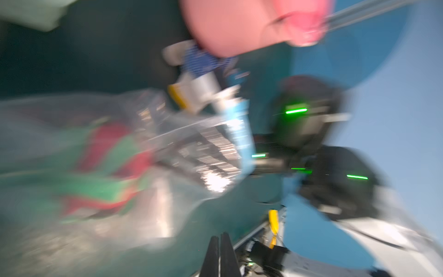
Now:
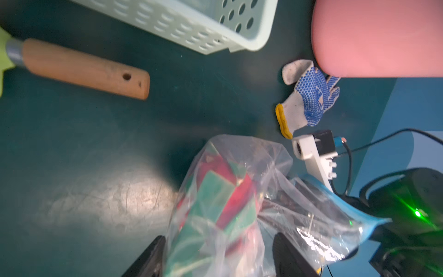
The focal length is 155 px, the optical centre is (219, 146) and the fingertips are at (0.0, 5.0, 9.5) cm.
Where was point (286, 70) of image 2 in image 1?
[168, 52]
